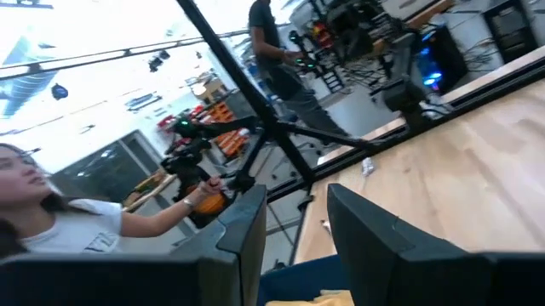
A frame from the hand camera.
I'm trying to figure out if the spot at pixel (x=518, y=19) or the spot at pixel (x=376, y=155) is closer to the camera. Which?
Answer: The spot at pixel (x=376, y=155)
Give me the range from the camera to the spot at pixel (x=30, y=52). Report lengths in cm. No need to be exact.
Answer: 313cm
For this image, is the camera closer to the spot at pixel (x=481, y=53) or not, when compared with the spot at pixel (x=457, y=101)?
Answer: No
Estimate the distance from the camera to the spot at pixel (x=342, y=14). Report lengths in cm. No need to be exact.
Answer: 59cm
